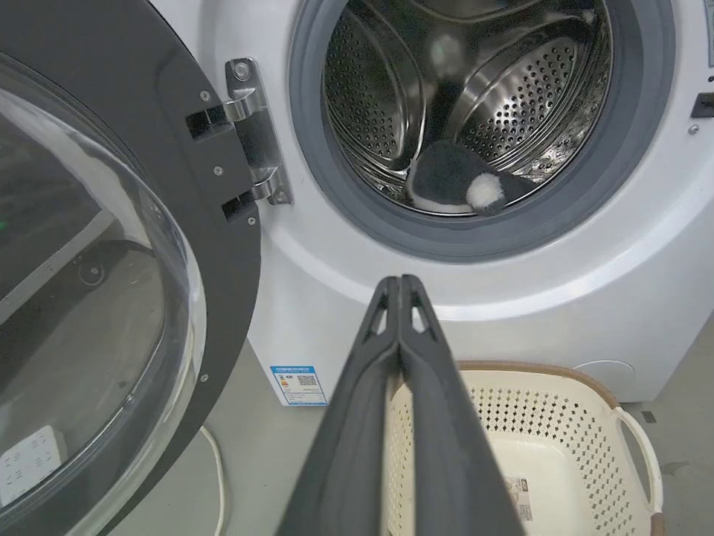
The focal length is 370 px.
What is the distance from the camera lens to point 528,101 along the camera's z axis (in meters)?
0.601

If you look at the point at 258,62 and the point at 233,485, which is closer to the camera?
the point at 258,62

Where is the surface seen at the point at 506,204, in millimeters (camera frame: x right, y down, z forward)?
(188, -81, 444)

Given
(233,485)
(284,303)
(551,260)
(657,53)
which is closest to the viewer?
(657,53)

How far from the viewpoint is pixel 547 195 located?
404 mm

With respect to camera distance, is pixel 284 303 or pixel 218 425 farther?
pixel 218 425

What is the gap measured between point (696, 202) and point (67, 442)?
59.7cm

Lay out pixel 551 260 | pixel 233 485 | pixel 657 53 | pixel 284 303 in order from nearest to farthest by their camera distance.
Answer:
pixel 657 53
pixel 551 260
pixel 284 303
pixel 233 485

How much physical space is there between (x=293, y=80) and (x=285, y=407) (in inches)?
21.18

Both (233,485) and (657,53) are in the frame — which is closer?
(657,53)

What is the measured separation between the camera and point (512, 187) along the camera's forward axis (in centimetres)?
46.4

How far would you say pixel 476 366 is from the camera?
19.31 inches

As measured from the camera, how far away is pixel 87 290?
0.936ft

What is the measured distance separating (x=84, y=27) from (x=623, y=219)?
471 mm

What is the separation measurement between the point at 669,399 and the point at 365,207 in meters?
0.598

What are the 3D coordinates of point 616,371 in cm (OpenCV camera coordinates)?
(36.5, 14.7, 47.6)

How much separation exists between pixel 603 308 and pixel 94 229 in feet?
1.637

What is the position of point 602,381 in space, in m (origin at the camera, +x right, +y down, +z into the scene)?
(0.357, 0.167, 0.495)

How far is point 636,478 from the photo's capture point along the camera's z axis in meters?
0.361

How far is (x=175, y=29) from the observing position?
29.4cm

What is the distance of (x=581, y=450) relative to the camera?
0.474m

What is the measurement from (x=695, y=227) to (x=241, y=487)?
687 mm

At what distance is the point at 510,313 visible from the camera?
0.437 meters
